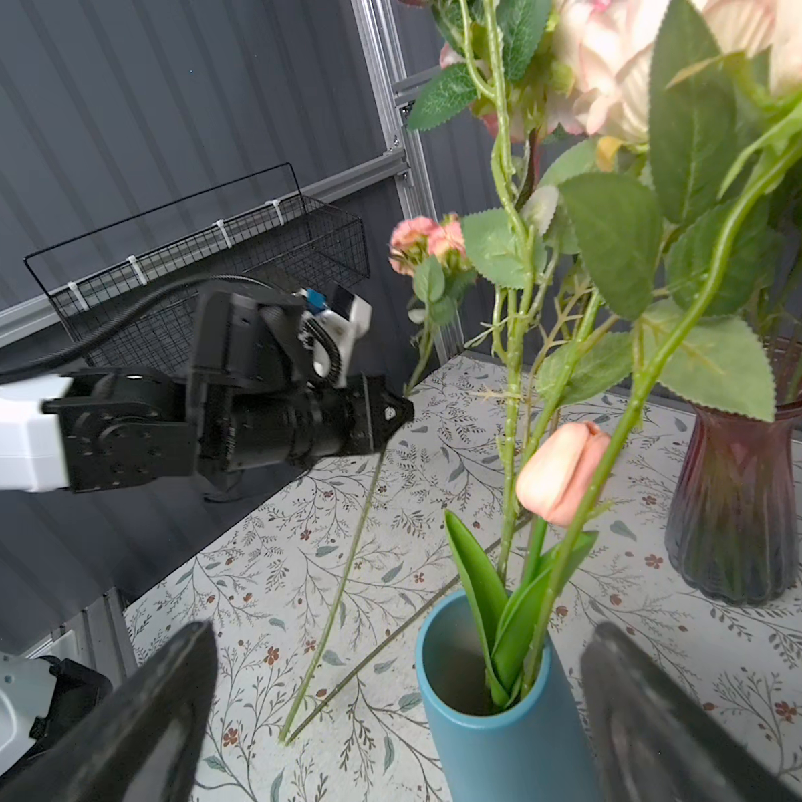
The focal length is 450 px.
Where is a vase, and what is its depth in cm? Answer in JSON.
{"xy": [733, 516], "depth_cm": 36.3}
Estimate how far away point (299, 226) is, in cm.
73.1
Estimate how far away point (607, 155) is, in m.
0.177
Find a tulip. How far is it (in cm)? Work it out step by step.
Pixel: (555, 477)
Endpoints: (537, 514), (583, 422)
Size in the image = sqrt((583 - 537)^2 + (514 - 422)^2) = 103 px
True size ≈ 4.3 cm
Distance from the camera = focal length * true size / size in the image = 450 * 4.3 / 103 = 18.8 cm
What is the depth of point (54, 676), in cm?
38.4
